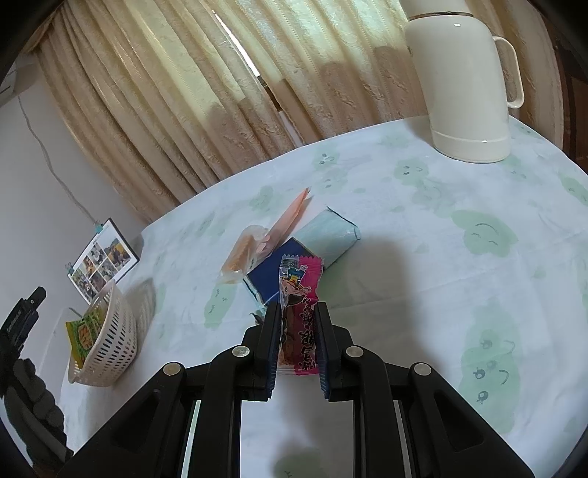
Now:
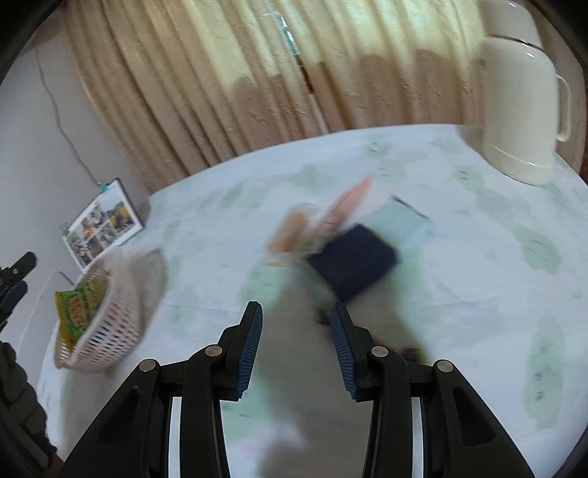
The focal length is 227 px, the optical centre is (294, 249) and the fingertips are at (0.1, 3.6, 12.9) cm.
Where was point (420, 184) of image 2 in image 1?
[359, 188]
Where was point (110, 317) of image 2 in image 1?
[110, 336]
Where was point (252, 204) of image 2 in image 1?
[218, 232]
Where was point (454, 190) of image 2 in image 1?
[392, 188]
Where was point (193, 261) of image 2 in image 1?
[174, 286]
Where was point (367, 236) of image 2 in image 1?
[296, 248]
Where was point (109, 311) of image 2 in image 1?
[109, 331]
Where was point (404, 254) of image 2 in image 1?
[328, 261]
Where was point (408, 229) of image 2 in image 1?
[332, 236]
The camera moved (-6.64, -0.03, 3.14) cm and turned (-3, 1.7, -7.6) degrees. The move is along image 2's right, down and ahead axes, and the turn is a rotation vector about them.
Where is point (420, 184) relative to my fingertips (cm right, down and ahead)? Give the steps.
In image 1: (359, 188)
Lens distortion: too large to triangulate
Estimated depth ~ 22.4 cm
Right of the camera ~ 14.6 cm
Down from the camera ~ -7.4 cm
From the fingertips = (right, down, depth) - fingertips = (14.6, -7.4, 22.4) - (0.1, 3.6, 12.9) = (14.5, -11.0, 9.5) cm
Would the fingertips close on that exact spot? no
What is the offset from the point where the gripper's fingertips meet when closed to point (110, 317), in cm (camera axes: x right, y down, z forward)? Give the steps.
In image 1: (110, 336)
Lens distortion: too large to triangulate
Estimated depth ~ 15.9 cm
Right of the camera ~ -18.1 cm
Down from the camera ~ 6.6 cm
From the fingertips = (right, down, depth) - fingertips = (-18.1, 6.6, 15.9) - (0.1, 3.6, 12.9) = (-18.2, 3.0, 3.0) cm
Would the fingertips close on that exact spot? no
